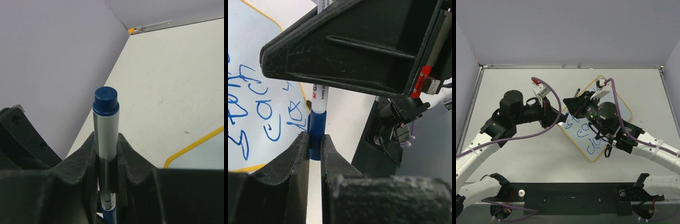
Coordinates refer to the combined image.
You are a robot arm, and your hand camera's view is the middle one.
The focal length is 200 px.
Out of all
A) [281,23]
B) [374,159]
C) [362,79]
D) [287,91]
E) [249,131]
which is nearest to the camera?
[362,79]

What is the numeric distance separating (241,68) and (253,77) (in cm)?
2.3

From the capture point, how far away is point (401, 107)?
0.503 meters

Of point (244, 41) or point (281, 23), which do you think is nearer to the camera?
point (244, 41)

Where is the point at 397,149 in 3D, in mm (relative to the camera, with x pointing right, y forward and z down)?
(162, 587, 107)

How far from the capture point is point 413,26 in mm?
109

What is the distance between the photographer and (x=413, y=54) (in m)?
0.112

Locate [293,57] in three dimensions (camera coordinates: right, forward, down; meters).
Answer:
(-0.023, 0.099, -0.027)

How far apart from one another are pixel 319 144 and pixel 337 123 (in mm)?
389

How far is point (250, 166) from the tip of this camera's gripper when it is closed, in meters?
0.161

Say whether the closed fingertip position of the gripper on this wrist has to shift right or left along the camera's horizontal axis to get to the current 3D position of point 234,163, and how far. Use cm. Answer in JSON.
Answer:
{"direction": "left", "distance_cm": 11.4}

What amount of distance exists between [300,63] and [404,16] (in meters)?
0.060

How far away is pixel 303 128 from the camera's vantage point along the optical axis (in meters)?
0.416

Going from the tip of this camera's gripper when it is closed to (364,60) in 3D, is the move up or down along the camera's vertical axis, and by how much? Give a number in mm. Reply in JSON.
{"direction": "up", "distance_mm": 47}

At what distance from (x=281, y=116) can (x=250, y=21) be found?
214mm

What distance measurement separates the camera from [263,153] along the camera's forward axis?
289mm

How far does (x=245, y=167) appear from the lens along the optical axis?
0.830 ft

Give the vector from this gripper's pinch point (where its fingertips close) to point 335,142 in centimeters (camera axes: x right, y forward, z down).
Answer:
(0.6, 35.1, 5.6)

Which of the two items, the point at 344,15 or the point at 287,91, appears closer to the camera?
the point at 344,15

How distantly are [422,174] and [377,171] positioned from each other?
0.550 ft

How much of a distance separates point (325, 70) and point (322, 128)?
4.5 centimetres

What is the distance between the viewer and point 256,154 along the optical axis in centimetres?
27.8

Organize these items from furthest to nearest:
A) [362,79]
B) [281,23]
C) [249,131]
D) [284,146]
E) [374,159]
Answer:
[281,23] → [374,159] → [284,146] → [249,131] → [362,79]

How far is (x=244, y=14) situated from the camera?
39.2 centimetres

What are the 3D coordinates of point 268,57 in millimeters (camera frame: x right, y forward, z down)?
(-35, 95, -26)

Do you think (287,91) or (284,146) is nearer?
(284,146)

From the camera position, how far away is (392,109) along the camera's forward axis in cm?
55.0
